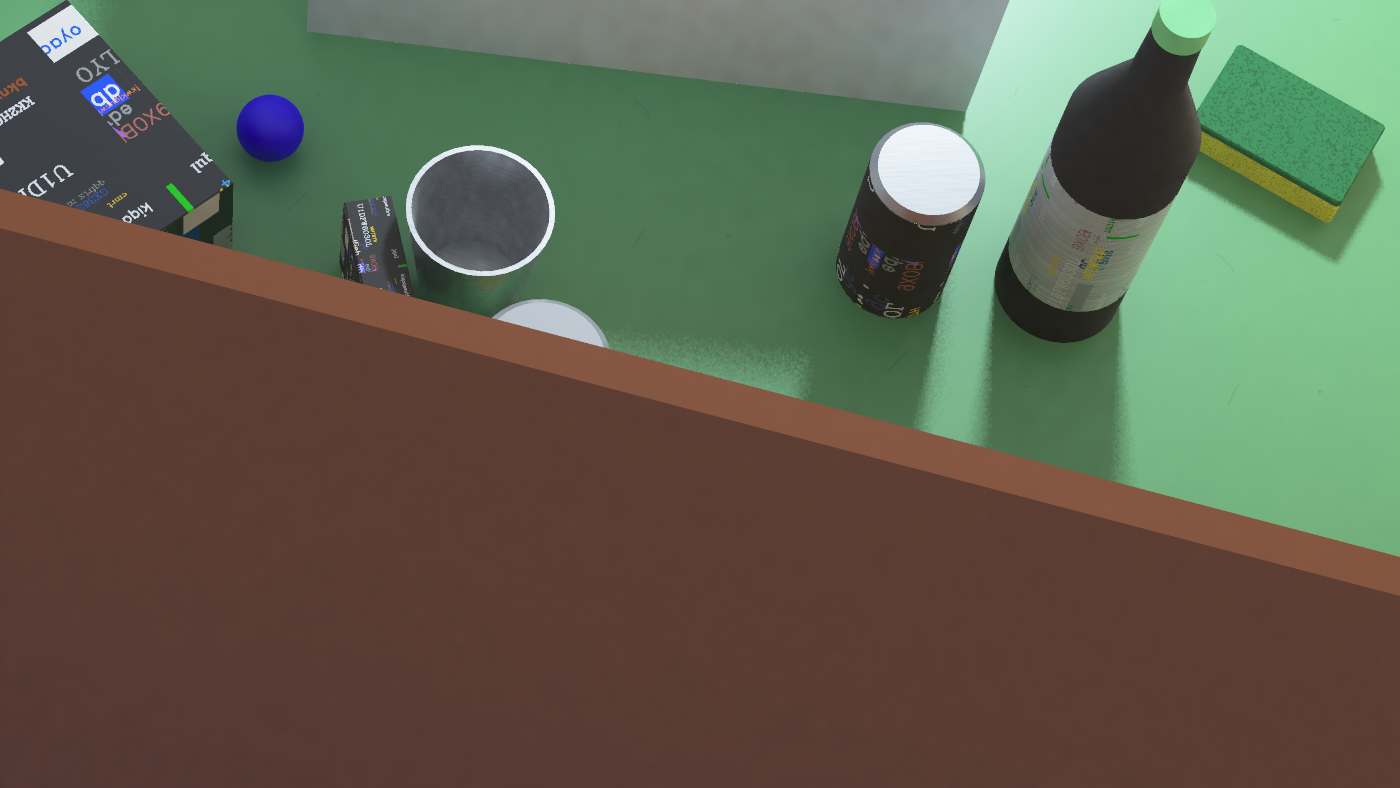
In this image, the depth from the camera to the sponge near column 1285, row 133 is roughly 2.06 m.
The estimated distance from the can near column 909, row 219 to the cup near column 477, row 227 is 0.26 m.
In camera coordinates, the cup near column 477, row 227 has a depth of 1.97 m.
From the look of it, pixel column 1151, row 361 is 2.01 m from the camera.
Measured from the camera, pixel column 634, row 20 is 2.00 m away.
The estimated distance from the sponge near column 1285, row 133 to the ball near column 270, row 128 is 0.61 m.
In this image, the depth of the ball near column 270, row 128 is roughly 1.96 m.
